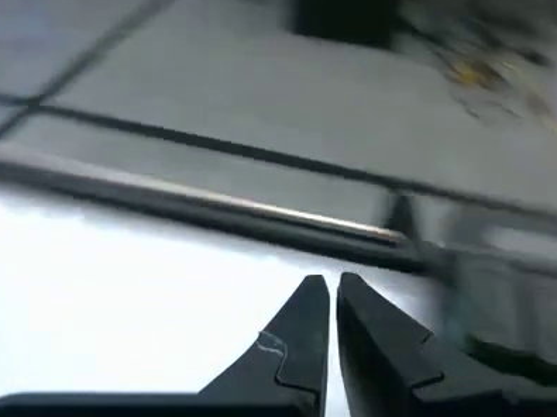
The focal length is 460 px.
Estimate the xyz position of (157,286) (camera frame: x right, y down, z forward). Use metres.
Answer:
(-0.088, 0.057, 0.338)

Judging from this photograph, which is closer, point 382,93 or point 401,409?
point 401,409

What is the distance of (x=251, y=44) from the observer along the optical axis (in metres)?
2.428

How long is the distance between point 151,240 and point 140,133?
5.286ft

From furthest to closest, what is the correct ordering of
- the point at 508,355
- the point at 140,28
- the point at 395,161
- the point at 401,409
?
the point at 140,28 → the point at 395,161 → the point at 508,355 → the point at 401,409

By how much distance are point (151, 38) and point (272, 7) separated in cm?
77.1

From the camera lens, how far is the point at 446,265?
0.301 meters

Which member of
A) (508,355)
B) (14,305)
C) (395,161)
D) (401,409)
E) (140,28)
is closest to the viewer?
(401,409)

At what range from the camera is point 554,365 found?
0.218 metres

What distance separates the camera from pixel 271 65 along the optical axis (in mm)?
2298

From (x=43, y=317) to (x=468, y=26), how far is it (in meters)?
3.009

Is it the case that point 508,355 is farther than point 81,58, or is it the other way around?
point 81,58

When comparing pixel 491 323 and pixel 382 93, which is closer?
pixel 491 323

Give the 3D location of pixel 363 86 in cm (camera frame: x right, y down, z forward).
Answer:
(41.2, -59.0, 222.6)

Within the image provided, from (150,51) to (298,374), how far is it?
2464 mm

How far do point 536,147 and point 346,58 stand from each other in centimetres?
102.3

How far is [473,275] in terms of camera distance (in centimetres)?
26.6

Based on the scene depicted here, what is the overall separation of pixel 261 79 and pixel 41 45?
107.1 cm

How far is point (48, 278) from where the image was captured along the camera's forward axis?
337 mm

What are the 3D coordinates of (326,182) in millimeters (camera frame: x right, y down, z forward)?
(186, -99, 1763)

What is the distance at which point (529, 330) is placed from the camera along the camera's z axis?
231 mm

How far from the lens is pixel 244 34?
2.493 metres

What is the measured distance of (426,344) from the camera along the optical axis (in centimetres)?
7.1
